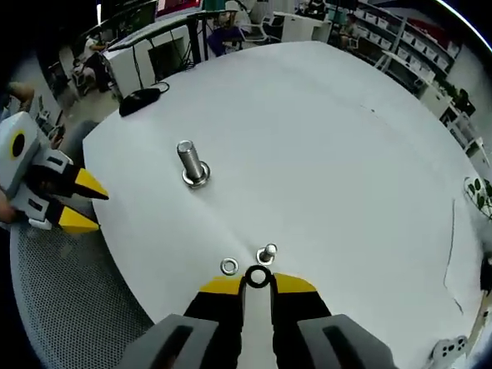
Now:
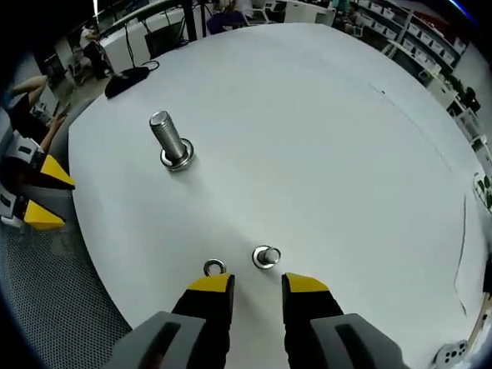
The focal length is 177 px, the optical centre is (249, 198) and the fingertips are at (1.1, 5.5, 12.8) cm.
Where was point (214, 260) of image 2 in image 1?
[227, 260]
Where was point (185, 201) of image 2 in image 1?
[202, 213]
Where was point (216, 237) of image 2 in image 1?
[228, 241]
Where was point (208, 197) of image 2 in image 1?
[222, 209]
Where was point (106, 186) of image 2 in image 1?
[128, 198]
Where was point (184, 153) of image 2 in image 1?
[202, 174]
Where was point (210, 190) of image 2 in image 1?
[224, 203]
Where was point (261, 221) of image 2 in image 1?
[264, 227]
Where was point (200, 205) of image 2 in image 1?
[216, 215]
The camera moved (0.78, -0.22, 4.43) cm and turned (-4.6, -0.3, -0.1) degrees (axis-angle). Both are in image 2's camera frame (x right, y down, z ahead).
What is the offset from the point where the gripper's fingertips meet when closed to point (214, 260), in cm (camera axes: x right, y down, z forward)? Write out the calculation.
Same point in image 1: (227, 260)
Lens distortion: small
With the camera's turn undone = (227, 260) rotated by (4.6, 0.3, 0.1) degrees = (228, 244)
Disparity in y = 244 - 260 = -16 px
Pixels from centre = 244 - 198 = 46 px
Depth = (focal length × move down - pixels from centre × move ahead) / disparity = (177 × (-0.22) - 46 × 4.43) / (-16) = (-38.94 - 203.78) / (-16) = -242.72 / (-16) = 15.2 cm
Right of the camera ≈ -3.2 cm
Down from the camera ≈ 5.7 cm
Offset = (right, down, depth) - fingertips = (-3.2, 5.7, 15.2) - (1.1, 5.5, 12.8) = (-4.3, 0.2, 2.4) cm
If I closed now, would that point be between the fingertips? no
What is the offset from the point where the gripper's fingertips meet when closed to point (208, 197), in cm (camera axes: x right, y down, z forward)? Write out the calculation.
Same point in image 1: (222, 209)
Lens distortion: too large to triangulate
Estimated depth ≈ 16.6 cm
Right of the camera ≈ -4.0 cm
Down from the camera ≈ -0.1 cm
Offset = (right, down, depth) - fingertips = (-4.0, -0.1, 16.6) - (1.1, 5.5, 12.8) = (-5.1, -5.6, 3.8) cm
If I closed now, would that point be between the fingertips? no
